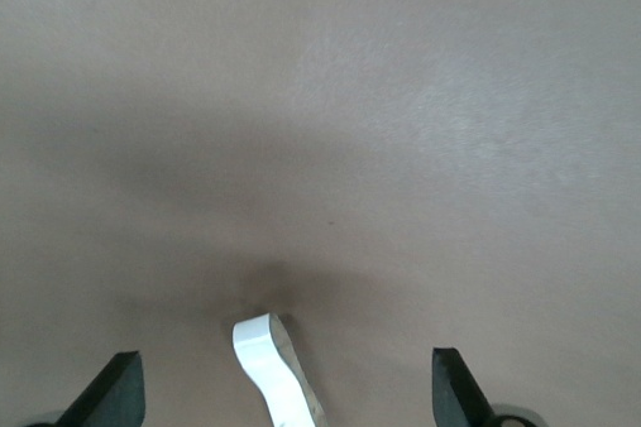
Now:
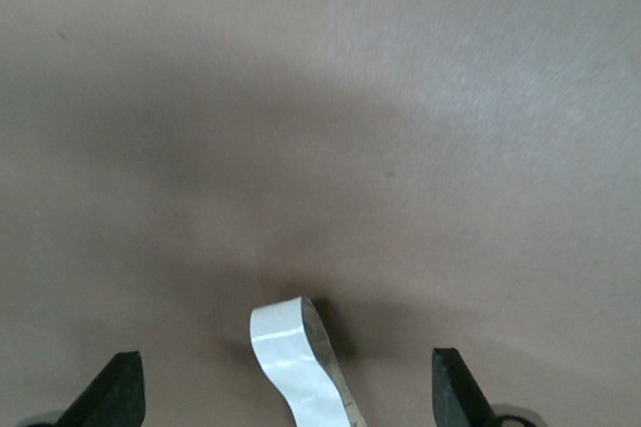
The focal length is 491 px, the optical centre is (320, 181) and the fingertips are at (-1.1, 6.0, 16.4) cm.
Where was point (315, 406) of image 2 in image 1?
[282, 393]
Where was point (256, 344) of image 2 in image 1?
[237, 348]
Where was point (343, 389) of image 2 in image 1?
[303, 382]
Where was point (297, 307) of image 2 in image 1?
[267, 322]
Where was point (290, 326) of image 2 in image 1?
[262, 335]
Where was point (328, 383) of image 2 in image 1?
[291, 377]
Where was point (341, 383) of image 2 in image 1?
[302, 377]
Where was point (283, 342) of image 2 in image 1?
[256, 347]
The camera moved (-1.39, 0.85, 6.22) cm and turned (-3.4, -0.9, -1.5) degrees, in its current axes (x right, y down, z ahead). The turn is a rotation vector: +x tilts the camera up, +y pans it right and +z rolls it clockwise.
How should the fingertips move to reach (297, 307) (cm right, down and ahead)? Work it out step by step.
In image 1: (267, 322)
Lens distortion: small
With the camera's turn undone = (267, 322) rotated by (3.4, 0.9, 1.5) degrees = (272, 289)
Disparity in x = 272 - 297 = -25 px
Pixels from centre = 272 - 320 = -48 px
Depth = (focal length * move right - pixels from centre * move ahead) / disparity = (491 * (-1.39) - (-48) * 6.22) / (-25) = (-682.49 - (-298.56)) / (-25) = -383.93 / (-25) = 15.4 cm
Right of the camera = (x - centre x) * depth / focal length = (297 - 320) * 15.4 / 491 = -0.7 cm
Down from the camera = (y - centre y) * depth / focal length = (307 - 181) * 15.4 / 491 = 4.0 cm
Offset = (right, down, depth) - fingertips = (-0.7, 4.0, 15.4) - (-1.1, 6.0, 16.4) = (0.4, -2.0, -1.0) cm
If I closed now, would that point be between the fingertips? no
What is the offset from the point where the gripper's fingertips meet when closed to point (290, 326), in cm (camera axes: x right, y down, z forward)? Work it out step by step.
In image 1: (262, 335)
Lens distortion: small
With the camera's turn undone = (262, 335) rotated by (3.4, 0.9, 1.5) degrees = (267, 302)
Disparity in y = 302 - 326 = -24 px
Pixels from centre = 302 - 181 = 121 px
Depth = (focal length * move down - pixels from centre * move ahead) / disparity = (491 * 0.85 - 121 * 6.22) / (-24) = (417.35 - 752.62) / (-24) = -335.27 / (-24) = 14.0 cm
Right of the camera = (x - centre x) * depth / focal length = (290 - 320) * 14.0 / 491 = -0.9 cm
Down from the camera = (y - centre y) * depth / focal length = (326 - 181) * 14.0 / 491 = 4.1 cm
Offset = (right, down, depth) - fingertips = (-0.9, 4.1, 14.0) - (-1.1, 6.0, 16.4) = (0.2, -1.9, -2.4) cm
If I closed now, would that point be between the fingertips? no
